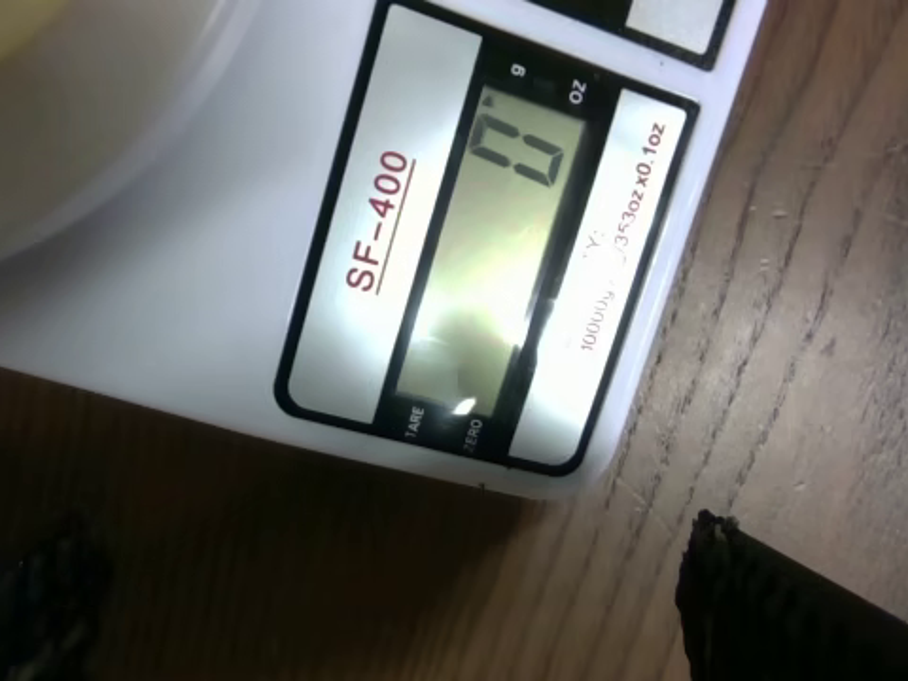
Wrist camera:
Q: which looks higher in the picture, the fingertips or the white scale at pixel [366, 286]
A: the white scale at pixel [366, 286]
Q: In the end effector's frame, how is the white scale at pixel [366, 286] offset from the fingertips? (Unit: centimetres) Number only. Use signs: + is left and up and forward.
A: 0.5, 3.6, 2.3
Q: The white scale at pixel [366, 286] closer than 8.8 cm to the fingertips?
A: yes
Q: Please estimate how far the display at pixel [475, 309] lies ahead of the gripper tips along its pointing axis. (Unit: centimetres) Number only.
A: 2.4
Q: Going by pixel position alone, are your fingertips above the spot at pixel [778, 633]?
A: yes
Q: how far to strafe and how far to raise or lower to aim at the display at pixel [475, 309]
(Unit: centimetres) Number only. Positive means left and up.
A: -1.3, 3.2
